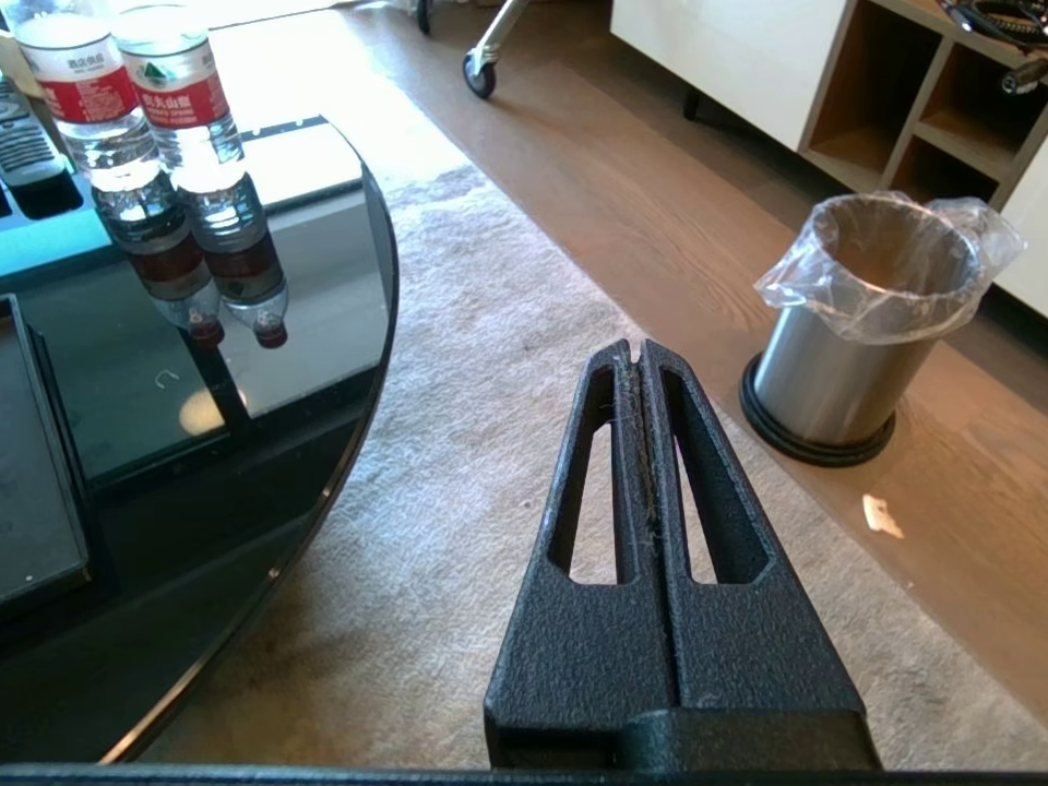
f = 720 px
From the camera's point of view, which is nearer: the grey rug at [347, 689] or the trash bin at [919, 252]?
grey rug

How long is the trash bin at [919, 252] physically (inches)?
15.0

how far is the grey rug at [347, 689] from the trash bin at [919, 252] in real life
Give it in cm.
86.3

